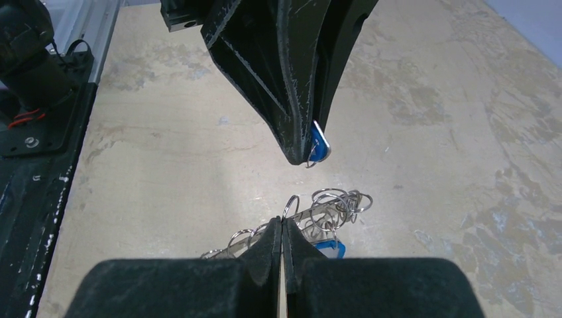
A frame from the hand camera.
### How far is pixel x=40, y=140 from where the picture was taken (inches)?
13.9 inches

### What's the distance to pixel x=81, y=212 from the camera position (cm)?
31.1 centimeters

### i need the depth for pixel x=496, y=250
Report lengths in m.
0.286 meters

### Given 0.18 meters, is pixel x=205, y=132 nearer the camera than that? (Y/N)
N

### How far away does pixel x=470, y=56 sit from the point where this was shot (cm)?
46.1 centimeters

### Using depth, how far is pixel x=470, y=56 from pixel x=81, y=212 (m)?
0.588 meters

